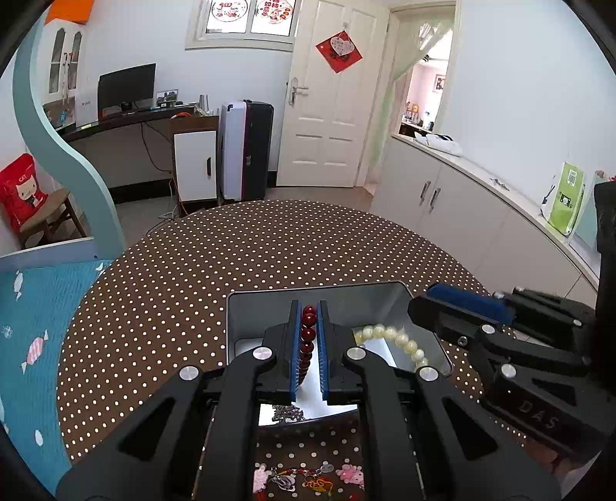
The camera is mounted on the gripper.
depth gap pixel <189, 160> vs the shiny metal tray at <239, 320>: 1.08 meters
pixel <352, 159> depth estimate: 2.22 meters
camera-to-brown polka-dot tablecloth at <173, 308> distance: 0.21 meters
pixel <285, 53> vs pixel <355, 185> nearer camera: pixel <285, 53>
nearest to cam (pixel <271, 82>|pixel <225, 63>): pixel <225, 63>
